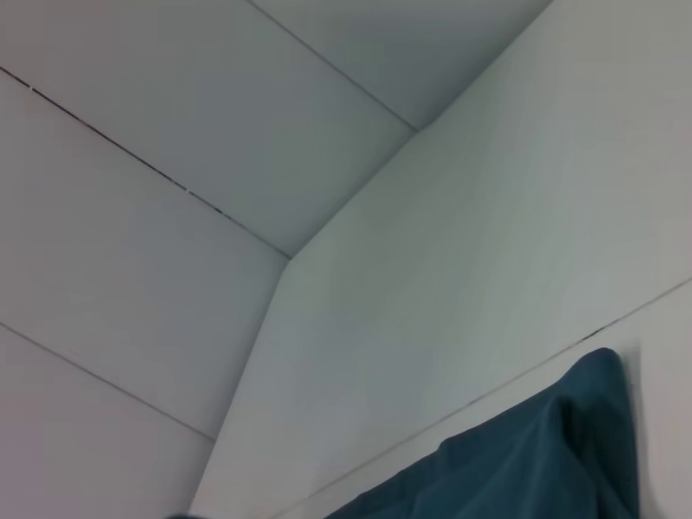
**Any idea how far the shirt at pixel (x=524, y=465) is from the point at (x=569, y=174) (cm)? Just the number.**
27.5

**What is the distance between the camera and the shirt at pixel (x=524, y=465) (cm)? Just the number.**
44.3

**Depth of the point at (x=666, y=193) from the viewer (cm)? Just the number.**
48.0

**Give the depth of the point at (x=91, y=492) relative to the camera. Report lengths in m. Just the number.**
0.989

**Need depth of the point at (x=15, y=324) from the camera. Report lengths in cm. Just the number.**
103.7

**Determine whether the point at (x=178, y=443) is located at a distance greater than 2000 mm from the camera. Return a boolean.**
false

